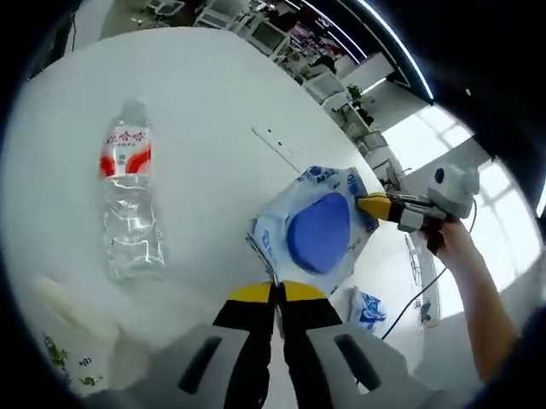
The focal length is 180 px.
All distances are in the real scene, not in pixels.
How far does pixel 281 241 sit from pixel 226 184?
111 mm

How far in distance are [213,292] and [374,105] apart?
20.219 ft

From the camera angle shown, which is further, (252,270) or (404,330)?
(404,330)

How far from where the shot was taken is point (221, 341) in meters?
0.050

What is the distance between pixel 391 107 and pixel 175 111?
18.045 ft

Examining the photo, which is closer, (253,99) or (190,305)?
(190,305)

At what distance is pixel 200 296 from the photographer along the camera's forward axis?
14.0 cm

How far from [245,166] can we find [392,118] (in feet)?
16.362

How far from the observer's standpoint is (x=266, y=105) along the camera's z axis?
0.383 metres

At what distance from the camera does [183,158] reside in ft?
0.613

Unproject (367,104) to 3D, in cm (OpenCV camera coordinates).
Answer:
(294.6, -323.9, 475.6)

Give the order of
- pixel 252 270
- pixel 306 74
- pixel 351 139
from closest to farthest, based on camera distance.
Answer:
pixel 252 270 < pixel 306 74 < pixel 351 139

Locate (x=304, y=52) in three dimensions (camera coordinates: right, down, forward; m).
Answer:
(0.429, -2.385, 2.090)

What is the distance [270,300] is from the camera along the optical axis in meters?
0.082

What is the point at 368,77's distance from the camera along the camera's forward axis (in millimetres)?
3925

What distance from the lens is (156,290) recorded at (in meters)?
0.115

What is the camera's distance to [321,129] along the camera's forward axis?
1.923 ft
